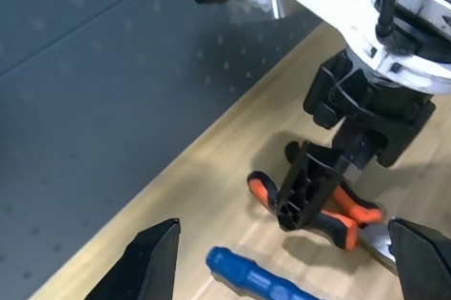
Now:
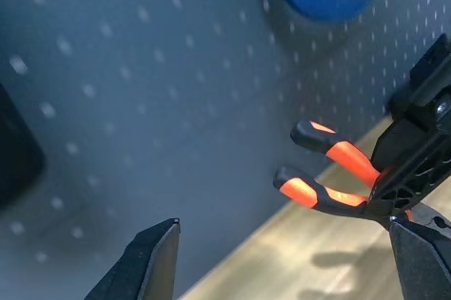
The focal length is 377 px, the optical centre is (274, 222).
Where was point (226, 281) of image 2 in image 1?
[157, 204]
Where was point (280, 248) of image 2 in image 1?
[215, 164]
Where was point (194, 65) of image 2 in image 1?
out of view
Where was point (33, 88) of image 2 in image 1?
out of view
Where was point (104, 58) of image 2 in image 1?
out of view
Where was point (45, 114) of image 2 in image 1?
out of view
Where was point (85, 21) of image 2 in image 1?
out of view
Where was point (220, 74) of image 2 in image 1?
out of view
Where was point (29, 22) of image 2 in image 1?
out of view
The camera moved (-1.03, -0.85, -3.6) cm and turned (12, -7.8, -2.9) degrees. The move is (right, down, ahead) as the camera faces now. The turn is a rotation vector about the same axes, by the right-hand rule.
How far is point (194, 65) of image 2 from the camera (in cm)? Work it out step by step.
Same point in image 1: out of view, so can't triangulate
Estimated depth ≈ 26.7 cm
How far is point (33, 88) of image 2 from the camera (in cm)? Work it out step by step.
Same point in image 1: out of view, so can't triangulate
Estimated depth ≈ 19.7 cm
